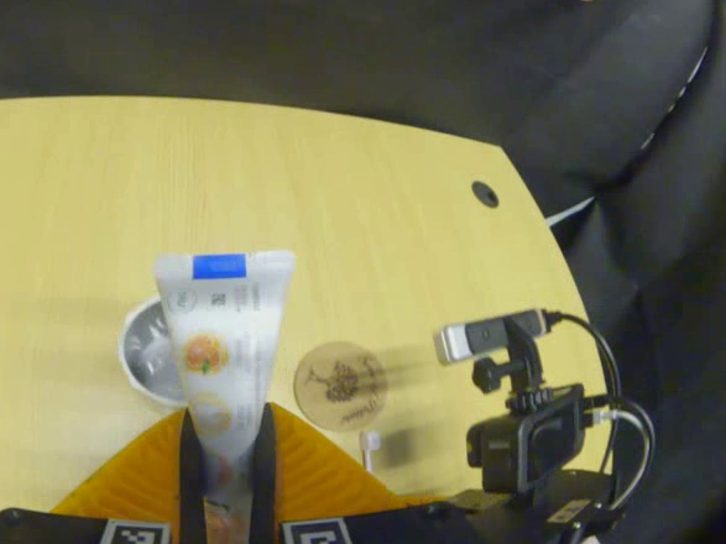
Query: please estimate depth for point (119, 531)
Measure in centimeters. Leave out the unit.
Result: 5.5
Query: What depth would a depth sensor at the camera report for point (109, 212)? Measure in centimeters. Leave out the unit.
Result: 35.6
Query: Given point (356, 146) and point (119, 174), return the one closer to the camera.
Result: point (119, 174)
